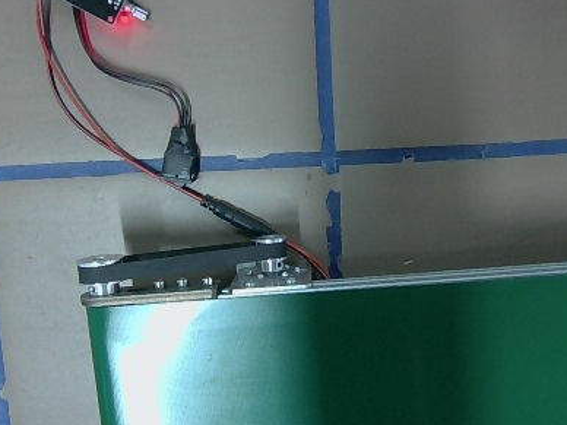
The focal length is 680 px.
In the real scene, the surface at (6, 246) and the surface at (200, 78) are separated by 176 mm, point to point.
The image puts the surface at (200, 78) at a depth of 453 mm.
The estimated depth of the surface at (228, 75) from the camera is 452 mm.
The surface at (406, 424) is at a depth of 404 mm.
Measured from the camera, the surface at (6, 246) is 471 mm away.
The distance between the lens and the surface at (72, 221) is 468 mm.
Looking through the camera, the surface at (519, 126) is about 451 mm away.
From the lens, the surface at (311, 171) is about 459 mm away.
